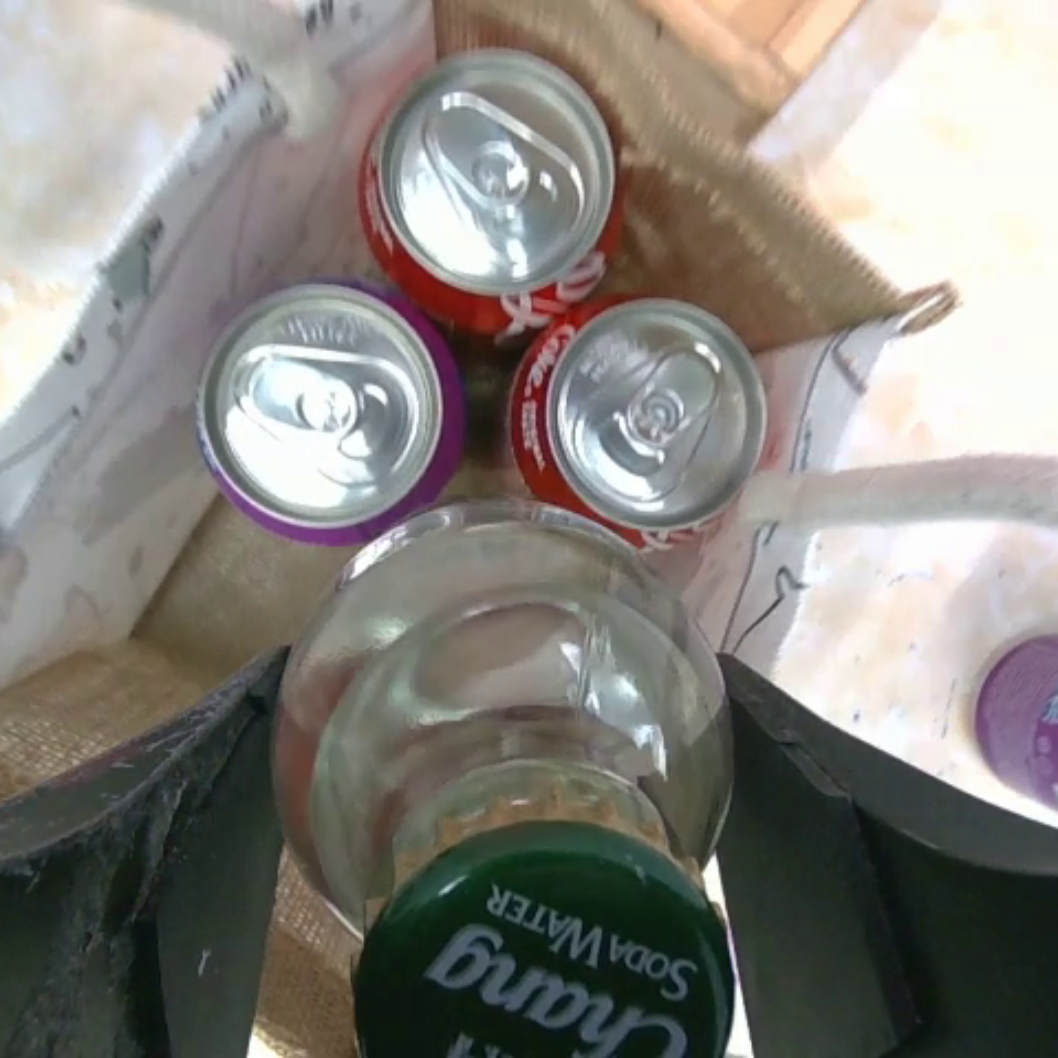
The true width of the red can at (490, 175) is 6.0 centimetres.
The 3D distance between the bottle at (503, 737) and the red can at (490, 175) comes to 14.2 centimetres.
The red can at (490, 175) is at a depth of 19.3 centimetres.
